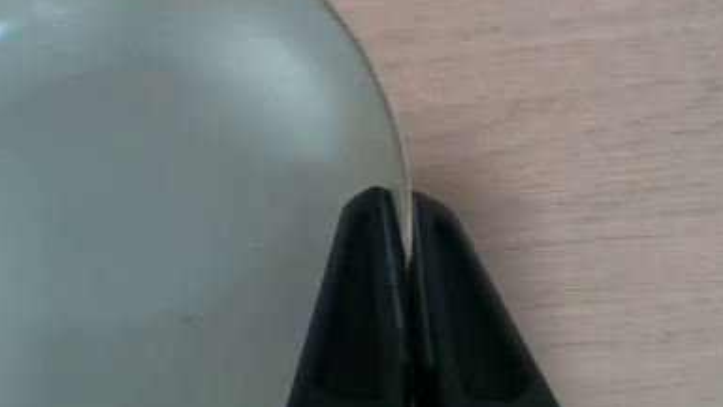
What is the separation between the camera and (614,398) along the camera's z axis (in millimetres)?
132

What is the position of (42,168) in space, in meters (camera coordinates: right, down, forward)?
(-0.084, -0.009, 0.161)

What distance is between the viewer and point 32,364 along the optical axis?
0.154 metres

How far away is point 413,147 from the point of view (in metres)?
0.149

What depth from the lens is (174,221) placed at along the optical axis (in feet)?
0.521

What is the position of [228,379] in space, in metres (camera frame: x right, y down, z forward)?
(-0.034, 0.044, 0.153)

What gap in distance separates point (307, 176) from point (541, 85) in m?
0.061

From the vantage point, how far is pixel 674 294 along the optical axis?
0.137 meters

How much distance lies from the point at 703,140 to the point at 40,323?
6.67 inches

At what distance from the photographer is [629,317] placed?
0.448 feet

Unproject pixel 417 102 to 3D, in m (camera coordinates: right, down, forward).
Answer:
(0.013, -0.024, 0.151)

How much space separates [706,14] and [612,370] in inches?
3.56

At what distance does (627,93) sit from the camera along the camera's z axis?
150mm

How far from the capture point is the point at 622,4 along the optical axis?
156 mm

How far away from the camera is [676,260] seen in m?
0.139

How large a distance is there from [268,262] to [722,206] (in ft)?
0.354

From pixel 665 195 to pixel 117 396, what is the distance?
0.141m

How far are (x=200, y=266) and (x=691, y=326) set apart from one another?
0.117 metres
